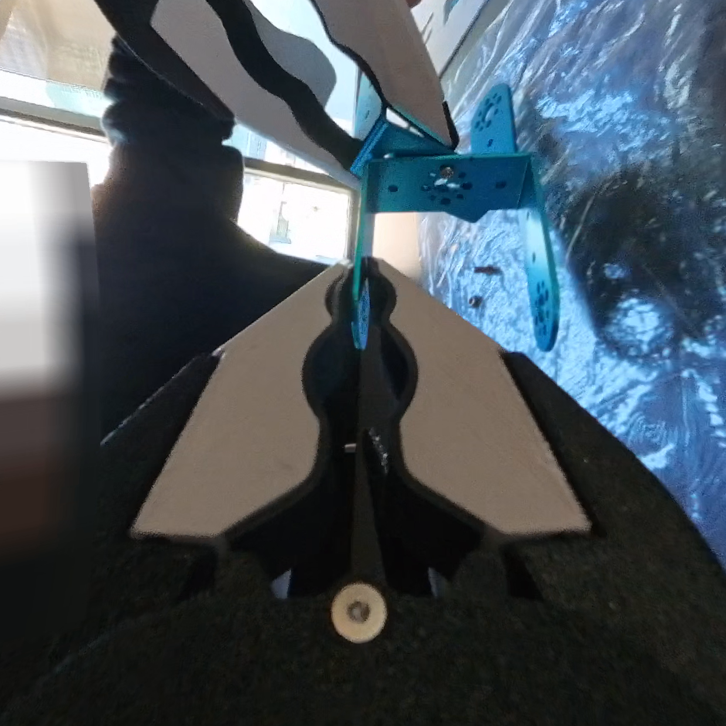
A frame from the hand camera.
### Compute the depth of the spot at x=254, y=61 in camera coordinates. Tell me briefly.
Approximately 15.4 cm.

### The spot at x=194, y=386 is how far from the camera? Answer in a sentence.
It's 8.8 cm away.

### How far does the spot at x=336, y=142 lie from the point of view of this shot? Tell me briefly.
About 16.3 cm.

### The spot at x=681, y=64 and the spot at x=312, y=227: which is further from the camera? Answer in a sentence.
The spot at x=312, y=227 is further.

### Depth of the spot at x=548, y=138 from the viewer? Tell me briefly.
Approximately 16.4 cm.

### Let me know the depth of the spot at x=479, y=372. Answer in a sentence.
That's 9.1 cm.

